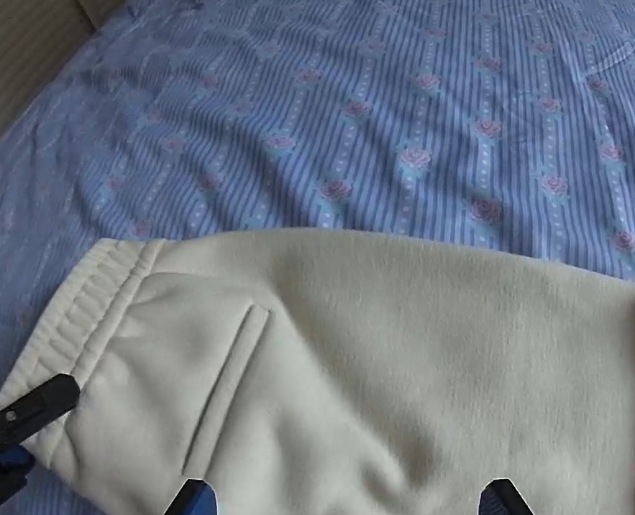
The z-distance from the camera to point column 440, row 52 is 377 millimetres.
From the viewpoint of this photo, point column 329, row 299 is 249 millimetres away.
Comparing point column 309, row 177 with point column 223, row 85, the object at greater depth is point column 223, row 85.
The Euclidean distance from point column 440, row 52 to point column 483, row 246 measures 216 millimetres.
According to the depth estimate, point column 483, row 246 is 272 millimetres from the camera.
